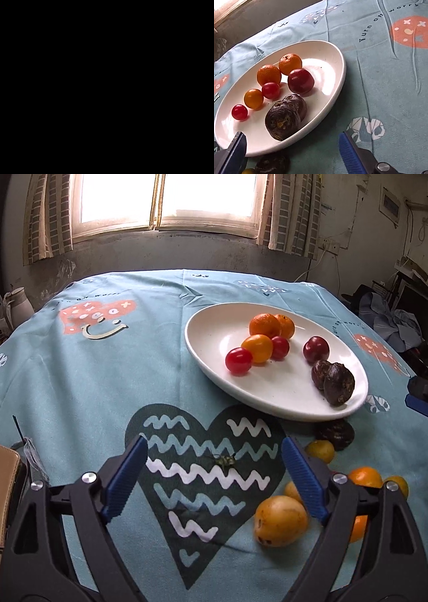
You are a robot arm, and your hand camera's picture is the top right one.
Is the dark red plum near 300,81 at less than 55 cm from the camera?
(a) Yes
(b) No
(a)
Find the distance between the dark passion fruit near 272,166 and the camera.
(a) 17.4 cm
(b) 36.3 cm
(a)
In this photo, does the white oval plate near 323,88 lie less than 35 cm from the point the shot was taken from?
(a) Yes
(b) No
(a)
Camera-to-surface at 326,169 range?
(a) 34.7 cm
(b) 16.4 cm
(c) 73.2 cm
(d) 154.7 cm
(b)
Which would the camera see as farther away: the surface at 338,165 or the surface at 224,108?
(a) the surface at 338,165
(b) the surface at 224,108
(b)
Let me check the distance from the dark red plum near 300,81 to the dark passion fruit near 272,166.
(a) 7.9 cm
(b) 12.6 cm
(b)
